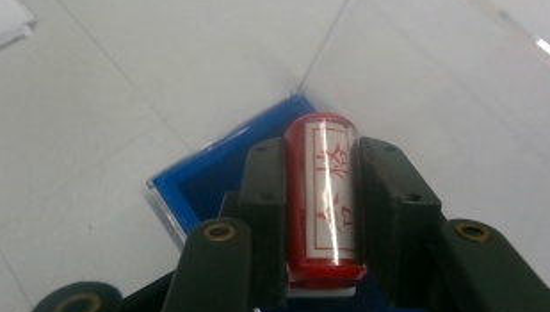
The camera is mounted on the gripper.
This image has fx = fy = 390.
Operator: What's the camera depth reading for the spot at (202, 82)?
Robot: about 21.5 cm
Operator: Of the spot at (226, 270) and the spot at (264, 82), which lies nearer to the camera?
Robot: the spot at (226, 270)
Operator: What's the camera's distance to the spot at (232, 122)?
Robot: about 20.5 cm
